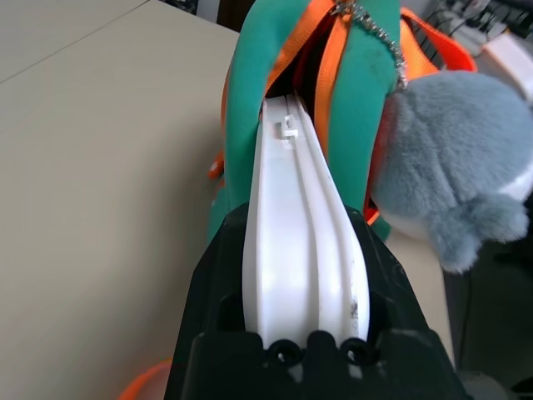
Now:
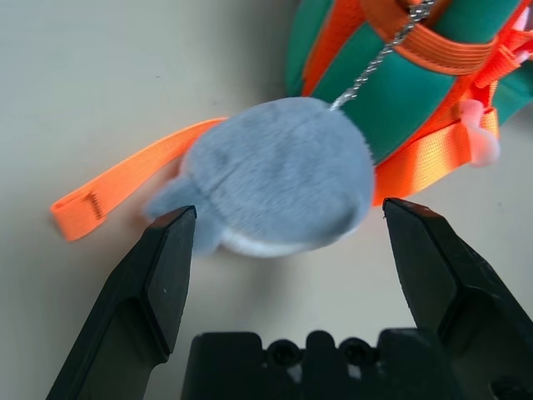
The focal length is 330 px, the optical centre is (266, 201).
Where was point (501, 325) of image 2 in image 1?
on the gripper
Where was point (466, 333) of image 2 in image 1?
on the gripper
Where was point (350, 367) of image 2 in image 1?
on the gripper
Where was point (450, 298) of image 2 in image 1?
on the gripper
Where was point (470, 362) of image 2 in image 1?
on the gripper
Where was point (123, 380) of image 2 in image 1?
on the gripper
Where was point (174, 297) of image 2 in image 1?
on the gripper
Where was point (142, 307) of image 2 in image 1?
on the gripper
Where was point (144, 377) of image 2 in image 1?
on the gripper
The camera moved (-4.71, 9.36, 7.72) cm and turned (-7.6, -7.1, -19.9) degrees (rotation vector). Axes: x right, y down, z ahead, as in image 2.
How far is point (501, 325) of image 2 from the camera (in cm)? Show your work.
Match in image 1: it moves with the camera, so can't triangulate
Depth by eye ≈ 6.8 cm
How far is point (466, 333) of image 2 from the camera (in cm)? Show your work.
Match in image 1: it moves with the camera, so can't triangulate
Depth by eye ≈ 7.8 cm
